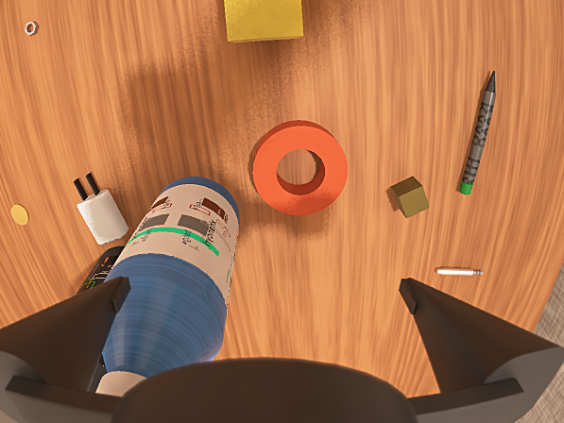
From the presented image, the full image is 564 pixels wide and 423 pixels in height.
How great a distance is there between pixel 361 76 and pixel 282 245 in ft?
0.45

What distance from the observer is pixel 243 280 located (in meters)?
0.29

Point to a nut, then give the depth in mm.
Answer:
[28, 26], 181 mm

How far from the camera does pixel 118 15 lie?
0.19m

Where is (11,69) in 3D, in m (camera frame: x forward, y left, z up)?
(0.195, 0.204, 0.113)

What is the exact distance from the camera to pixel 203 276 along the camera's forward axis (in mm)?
156

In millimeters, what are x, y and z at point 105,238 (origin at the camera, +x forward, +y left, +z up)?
(244, 135, -20)

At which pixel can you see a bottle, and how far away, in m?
[173, 284], 0.139 m

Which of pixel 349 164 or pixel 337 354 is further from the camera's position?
pixel 337 354

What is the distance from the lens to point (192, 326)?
137mm

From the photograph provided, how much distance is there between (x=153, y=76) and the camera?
0.21 m

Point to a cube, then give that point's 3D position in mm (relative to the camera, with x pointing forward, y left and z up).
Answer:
(262,7), at (161, 9, 107)

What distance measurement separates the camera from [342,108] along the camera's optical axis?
226 mm

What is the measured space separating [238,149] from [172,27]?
0.10 m

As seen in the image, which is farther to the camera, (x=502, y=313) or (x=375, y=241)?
(x=502, y=313)

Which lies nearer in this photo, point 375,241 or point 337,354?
point 375,241

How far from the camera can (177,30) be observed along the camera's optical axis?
0.20 meters

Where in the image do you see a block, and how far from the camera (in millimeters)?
(410, 196), 235 millimeters

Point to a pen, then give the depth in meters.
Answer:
[479, 137], 0.227 meters

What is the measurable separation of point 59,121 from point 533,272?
18.01 inches

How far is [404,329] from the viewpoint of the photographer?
321 millimetres

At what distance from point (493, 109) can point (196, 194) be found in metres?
0.23

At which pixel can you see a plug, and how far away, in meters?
(100, 212), 0.234 meters
